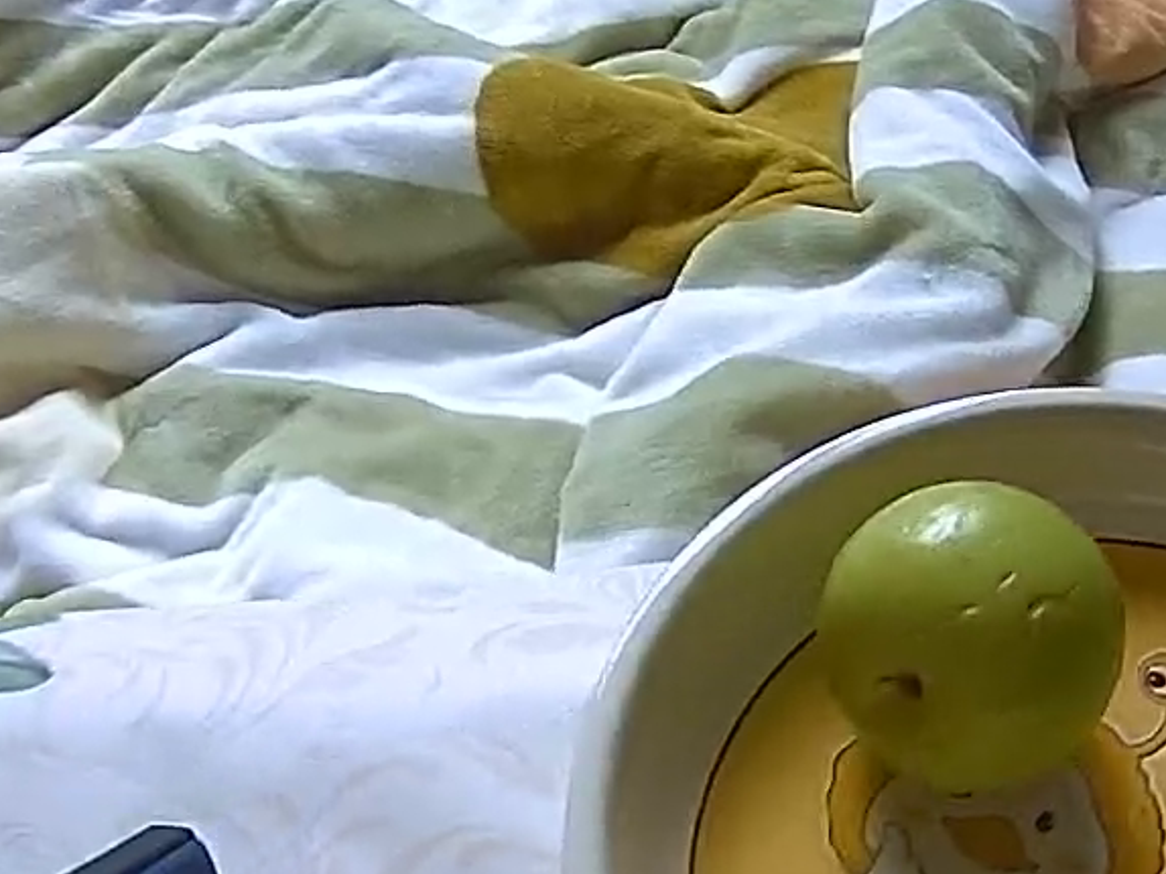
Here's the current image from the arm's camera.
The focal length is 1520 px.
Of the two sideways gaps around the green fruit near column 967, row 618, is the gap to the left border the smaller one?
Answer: no
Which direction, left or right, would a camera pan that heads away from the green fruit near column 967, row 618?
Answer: left
